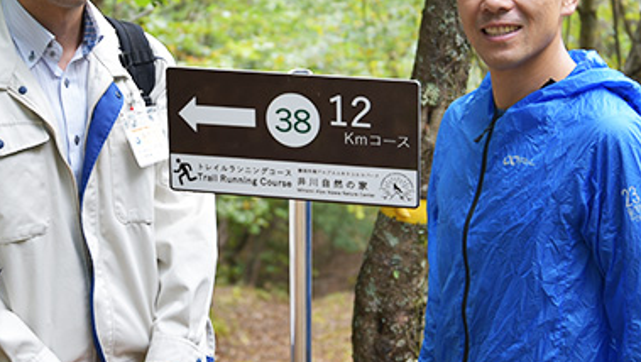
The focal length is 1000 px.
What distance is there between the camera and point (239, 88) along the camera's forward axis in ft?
7.53

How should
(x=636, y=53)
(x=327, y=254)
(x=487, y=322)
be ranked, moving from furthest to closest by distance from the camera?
1. (x=327, y=254)
2. (x=636, y=53)
3. (x=487, y=322)

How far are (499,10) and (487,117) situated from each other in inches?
10.4

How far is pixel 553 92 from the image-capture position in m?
1.93

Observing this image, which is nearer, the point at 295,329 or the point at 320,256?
the point at 295,329

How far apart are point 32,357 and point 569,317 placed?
3.62 ft

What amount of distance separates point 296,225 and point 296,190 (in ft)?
0.44

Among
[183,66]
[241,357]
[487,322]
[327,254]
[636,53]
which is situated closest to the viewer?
[487,322]

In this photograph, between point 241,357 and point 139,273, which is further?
point 241,357

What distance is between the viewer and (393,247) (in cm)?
311

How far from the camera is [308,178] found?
2.28 m

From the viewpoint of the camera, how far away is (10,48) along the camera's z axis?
2.27 meters

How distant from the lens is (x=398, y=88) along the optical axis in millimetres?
2215

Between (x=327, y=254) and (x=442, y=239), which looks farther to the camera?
(x=327, y=254)

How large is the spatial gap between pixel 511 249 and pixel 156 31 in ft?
27.0

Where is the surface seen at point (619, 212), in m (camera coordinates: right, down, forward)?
(0.54, 0.06, 1.79)

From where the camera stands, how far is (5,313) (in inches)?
83.7

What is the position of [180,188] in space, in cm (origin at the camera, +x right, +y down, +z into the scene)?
(-33, 2, 234)

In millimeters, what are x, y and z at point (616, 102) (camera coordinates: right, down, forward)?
(562, -149, 1885)

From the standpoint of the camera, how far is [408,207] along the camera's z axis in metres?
2.22

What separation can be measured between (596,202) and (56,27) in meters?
1.30

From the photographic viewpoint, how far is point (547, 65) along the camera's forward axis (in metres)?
2.03

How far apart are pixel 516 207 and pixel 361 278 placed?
4.33 feet
